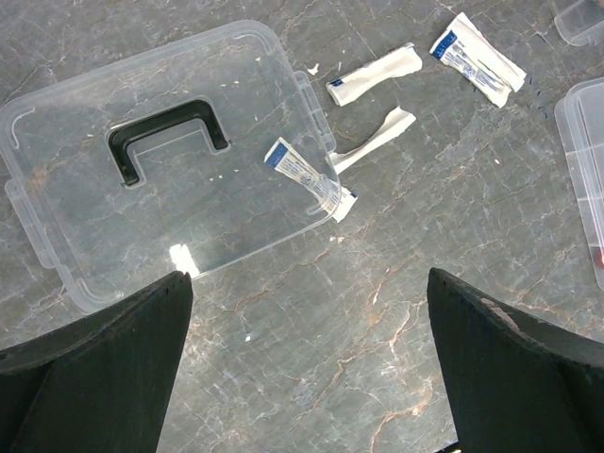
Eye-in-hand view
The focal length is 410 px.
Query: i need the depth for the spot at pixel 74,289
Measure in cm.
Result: 31.3 centimeters
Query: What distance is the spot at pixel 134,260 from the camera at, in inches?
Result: 12.6 inches
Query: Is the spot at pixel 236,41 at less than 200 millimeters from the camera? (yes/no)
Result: no
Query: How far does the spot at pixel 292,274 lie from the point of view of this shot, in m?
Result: 0.338 meters
